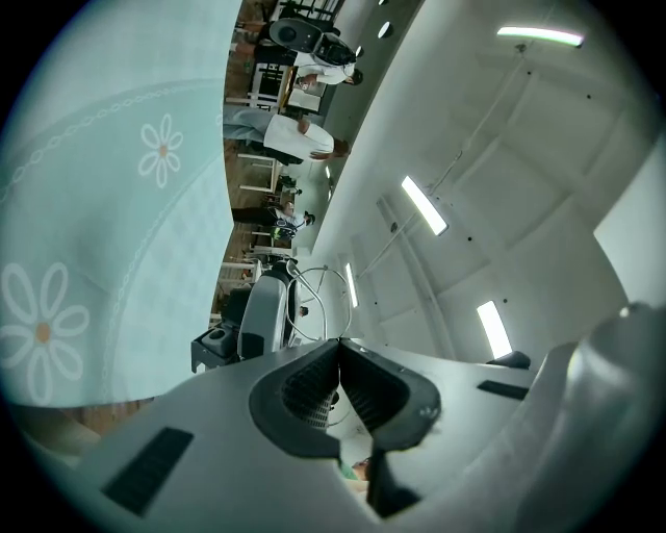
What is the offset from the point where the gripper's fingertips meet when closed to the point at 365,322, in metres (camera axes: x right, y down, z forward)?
(0.843, 1.658, 4.293)

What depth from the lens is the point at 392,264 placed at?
12.018 feet

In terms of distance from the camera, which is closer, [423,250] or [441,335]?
[441,335]

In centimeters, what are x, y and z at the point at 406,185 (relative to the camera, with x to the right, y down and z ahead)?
(111.1, -125.0, 224.1)

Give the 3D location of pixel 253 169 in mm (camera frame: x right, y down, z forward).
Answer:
(-2161, -2464, 3437)

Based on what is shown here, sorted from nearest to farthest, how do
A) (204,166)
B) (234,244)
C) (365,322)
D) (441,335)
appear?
(204,166), (441,335), (234,244), (365,322)

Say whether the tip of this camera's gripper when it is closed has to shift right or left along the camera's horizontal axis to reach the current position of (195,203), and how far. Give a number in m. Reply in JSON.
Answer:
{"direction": "left", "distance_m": 0.468}

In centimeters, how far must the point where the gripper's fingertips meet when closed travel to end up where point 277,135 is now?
179.4

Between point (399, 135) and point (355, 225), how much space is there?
272.4 cm

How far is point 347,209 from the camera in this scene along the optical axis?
4.299 meters

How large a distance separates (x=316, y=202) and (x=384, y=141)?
3.176 meters

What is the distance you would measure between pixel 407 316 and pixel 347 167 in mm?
3604

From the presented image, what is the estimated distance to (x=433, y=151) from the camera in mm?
2616

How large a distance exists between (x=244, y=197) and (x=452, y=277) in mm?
4548

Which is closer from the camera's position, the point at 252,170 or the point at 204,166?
the point at 204,166

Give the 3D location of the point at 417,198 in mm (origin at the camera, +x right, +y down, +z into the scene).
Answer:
(1177, -955, 2039)

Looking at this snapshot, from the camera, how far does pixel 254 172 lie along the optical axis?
3583mm

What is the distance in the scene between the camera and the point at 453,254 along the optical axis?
2367 millimetres

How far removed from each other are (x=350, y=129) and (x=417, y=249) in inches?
197.30

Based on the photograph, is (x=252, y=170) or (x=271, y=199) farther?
(x=271, y=199)

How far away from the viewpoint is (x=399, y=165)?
10.714ft

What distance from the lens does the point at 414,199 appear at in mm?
2090

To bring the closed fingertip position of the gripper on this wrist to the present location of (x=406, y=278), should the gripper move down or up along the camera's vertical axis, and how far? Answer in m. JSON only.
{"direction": "down", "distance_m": 0.264}

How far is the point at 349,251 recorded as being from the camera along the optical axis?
5.525 meters

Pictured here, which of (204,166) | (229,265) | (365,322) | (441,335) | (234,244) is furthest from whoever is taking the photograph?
(365,322)

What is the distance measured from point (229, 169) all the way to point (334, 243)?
12.535ft

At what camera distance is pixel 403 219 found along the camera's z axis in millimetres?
3393
